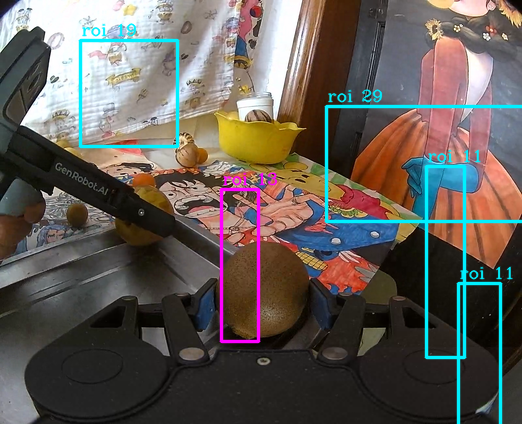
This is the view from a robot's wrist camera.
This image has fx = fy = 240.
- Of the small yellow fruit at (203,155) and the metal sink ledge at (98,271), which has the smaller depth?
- The metal sink ledge
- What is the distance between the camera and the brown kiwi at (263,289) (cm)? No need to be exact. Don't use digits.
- Eleven centimetres
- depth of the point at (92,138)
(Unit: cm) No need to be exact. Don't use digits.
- Thirty-seven centimetres
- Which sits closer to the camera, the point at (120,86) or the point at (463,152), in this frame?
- The point at (120,86)
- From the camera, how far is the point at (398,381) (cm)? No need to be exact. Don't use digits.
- Four centimetres
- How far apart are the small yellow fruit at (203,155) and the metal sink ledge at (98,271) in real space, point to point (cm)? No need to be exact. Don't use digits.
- Thirty-four centimetres
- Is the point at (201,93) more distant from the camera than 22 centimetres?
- Yes
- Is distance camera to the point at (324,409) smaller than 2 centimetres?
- No
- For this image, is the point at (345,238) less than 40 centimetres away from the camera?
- Yes
